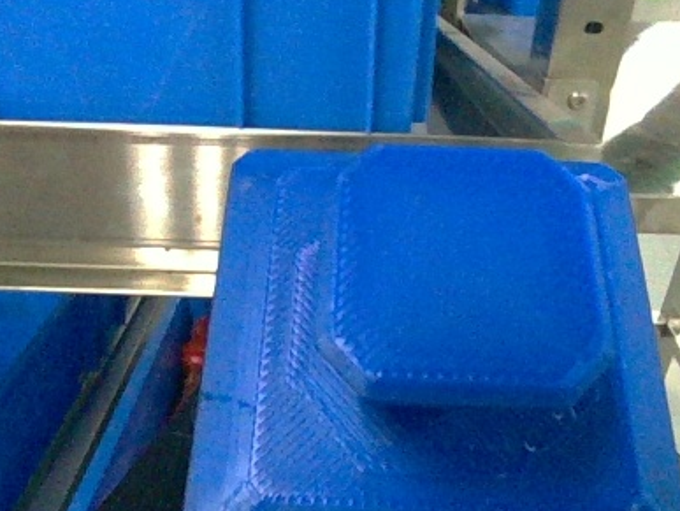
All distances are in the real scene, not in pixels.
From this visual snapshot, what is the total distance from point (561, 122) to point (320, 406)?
0.459 meters

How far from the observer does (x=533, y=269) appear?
0.064 metres

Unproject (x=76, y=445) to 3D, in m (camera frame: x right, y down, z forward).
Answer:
(-0.355, 0.256, 0.973)

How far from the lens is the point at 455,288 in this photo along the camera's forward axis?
0.061 metres

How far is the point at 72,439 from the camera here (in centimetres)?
98.5

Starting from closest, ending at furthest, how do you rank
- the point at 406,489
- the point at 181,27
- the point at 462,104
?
the point at 406,489 < the point at 181,27 < the point at 462,104

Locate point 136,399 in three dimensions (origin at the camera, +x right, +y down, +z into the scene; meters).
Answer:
(-0.226, 0.160, 0.798)

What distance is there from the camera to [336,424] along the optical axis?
0.062 m

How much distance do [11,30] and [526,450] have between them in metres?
0.380

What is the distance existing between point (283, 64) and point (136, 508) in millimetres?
322

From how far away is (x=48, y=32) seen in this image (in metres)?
0.365

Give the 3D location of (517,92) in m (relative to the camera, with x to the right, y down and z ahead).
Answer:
(0.124, -0.115, 0.497)

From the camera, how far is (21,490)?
34.96 inches

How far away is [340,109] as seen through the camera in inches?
14.79

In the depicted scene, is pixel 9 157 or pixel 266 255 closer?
pixel 266 255

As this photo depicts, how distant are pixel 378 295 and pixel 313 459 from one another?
0.015 meters

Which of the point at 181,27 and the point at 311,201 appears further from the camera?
the point at 181,27

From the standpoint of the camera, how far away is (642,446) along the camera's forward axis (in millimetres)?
62

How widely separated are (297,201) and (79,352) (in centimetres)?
108.8

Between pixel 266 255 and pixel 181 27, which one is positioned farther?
pixel 181 27

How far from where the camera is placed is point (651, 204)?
0.613m

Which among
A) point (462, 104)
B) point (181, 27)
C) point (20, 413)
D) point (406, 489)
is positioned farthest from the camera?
point (20, 413)
